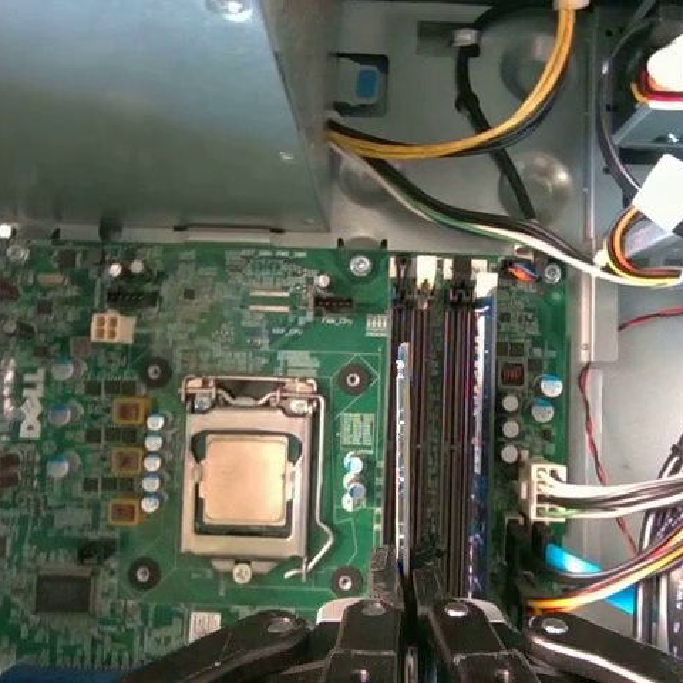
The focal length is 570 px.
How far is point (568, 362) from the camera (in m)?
0.220
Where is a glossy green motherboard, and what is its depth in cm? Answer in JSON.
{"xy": [74, 514], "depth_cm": 21.1}
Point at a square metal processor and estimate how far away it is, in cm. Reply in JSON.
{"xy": [246, 477], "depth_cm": 20.6}
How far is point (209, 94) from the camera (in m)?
0.118
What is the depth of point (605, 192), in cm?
22.4
